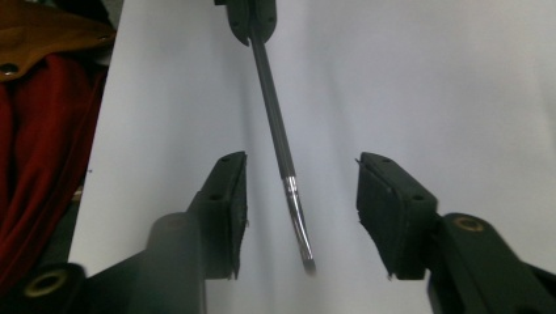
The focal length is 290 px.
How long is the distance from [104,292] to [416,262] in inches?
2.91

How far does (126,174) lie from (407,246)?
17.1 cm

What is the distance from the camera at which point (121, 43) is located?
0.208 m

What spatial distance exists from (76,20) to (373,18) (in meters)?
0.338

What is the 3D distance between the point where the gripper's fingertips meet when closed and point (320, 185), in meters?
0.066

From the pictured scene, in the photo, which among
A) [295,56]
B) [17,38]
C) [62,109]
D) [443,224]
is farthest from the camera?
[17,38]

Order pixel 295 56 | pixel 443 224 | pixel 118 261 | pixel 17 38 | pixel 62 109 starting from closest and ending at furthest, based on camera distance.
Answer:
pixel 443 224
pixel 118 261
pixel 295 56
pixel 62 109
pixel 17 38

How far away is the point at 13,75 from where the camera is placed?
0.268 meters

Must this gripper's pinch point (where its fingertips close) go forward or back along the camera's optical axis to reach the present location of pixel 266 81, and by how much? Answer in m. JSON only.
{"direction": "forward", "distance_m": 0.022}

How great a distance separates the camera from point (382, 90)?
7.45 inches

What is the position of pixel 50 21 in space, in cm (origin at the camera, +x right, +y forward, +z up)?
(-24.7, 30.8, 14.8)

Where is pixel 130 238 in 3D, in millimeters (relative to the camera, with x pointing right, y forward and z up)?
(-89, 172, -50)

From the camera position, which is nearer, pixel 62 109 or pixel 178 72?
pixel 178 72

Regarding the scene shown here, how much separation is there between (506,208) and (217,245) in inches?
6.92

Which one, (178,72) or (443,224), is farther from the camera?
(178,72)

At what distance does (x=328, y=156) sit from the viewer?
0.591 feet

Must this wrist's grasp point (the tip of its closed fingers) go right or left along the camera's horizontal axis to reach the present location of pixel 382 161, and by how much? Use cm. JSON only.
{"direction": "right", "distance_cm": 2.5}

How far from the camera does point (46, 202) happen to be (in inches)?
8.76

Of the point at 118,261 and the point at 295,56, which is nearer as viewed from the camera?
the point at 118,261

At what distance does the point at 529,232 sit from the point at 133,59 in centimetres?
27.7

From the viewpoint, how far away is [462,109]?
0.183 m

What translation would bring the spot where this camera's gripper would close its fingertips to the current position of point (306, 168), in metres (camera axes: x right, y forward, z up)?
(0.009, 0.067, 0.001)

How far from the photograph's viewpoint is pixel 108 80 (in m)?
0.201

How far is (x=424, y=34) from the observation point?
19.8cm

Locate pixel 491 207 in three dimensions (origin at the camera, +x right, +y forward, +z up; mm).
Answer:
(126, 166, -30)

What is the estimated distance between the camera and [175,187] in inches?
7.06

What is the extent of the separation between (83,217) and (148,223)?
0.042 metres
